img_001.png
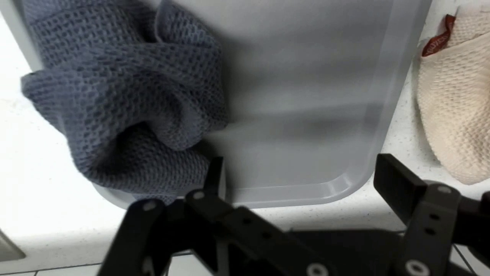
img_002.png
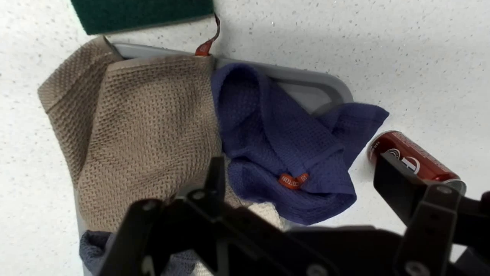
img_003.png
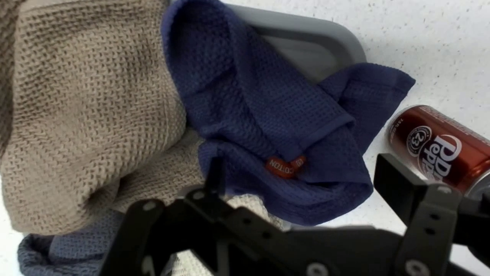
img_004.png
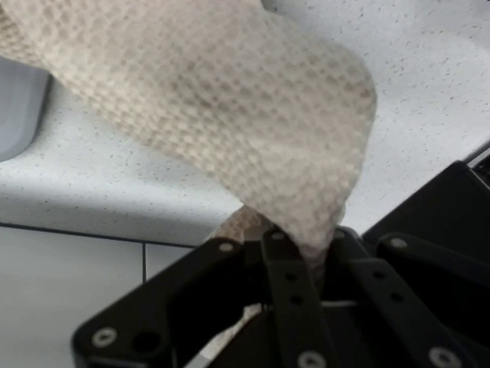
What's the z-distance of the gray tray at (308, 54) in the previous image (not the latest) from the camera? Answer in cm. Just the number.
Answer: 24.2
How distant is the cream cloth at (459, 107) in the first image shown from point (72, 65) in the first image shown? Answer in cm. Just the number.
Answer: 32.0
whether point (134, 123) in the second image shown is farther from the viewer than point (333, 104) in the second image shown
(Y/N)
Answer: N.
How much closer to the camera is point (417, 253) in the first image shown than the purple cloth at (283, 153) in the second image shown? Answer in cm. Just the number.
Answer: 21.9
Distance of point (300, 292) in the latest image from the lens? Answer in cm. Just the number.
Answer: 9.4
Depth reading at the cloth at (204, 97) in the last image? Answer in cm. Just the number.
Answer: 12.2
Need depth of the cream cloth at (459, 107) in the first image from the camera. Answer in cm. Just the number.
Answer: 26.7
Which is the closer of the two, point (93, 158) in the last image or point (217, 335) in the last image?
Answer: point (217, 335) in the last image
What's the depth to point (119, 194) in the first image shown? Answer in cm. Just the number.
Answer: 29.9
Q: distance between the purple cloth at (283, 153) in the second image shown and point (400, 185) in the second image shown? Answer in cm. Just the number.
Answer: 16.4
